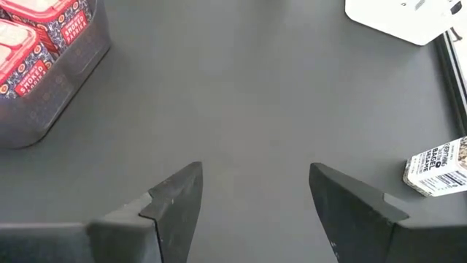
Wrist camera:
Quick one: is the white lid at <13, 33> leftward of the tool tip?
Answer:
Yes
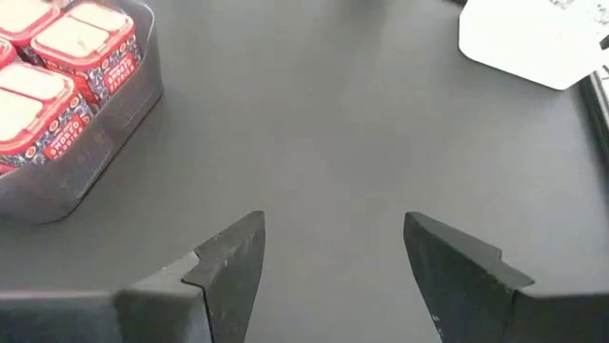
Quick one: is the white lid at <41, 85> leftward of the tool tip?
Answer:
Yes
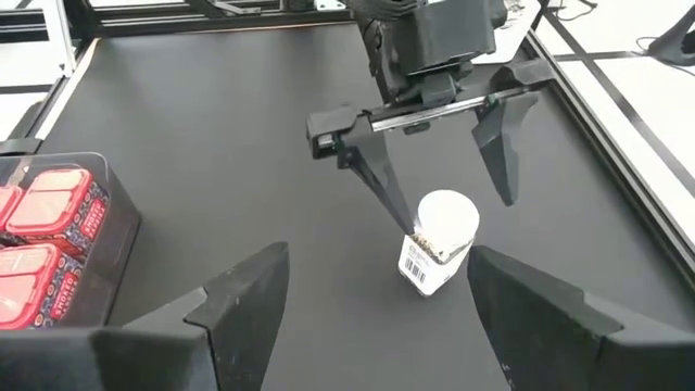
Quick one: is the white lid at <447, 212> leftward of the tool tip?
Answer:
No
